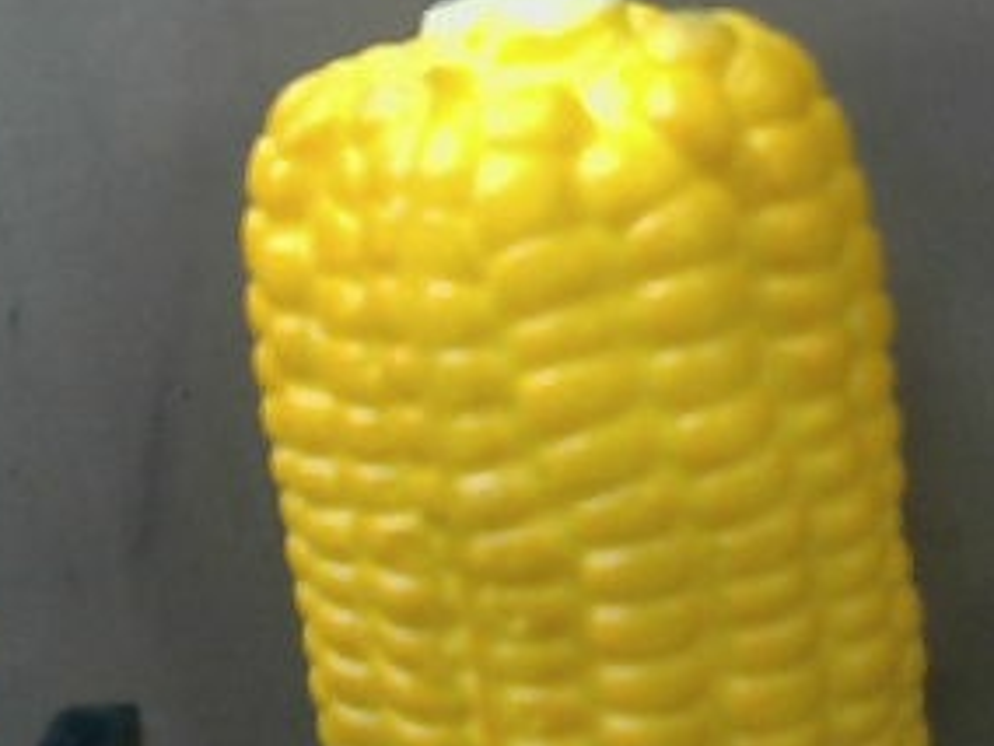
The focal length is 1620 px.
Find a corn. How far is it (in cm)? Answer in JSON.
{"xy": [572, 316], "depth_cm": 11.0}
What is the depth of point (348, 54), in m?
0.156
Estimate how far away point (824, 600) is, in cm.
11.7
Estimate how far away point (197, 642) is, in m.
0.168
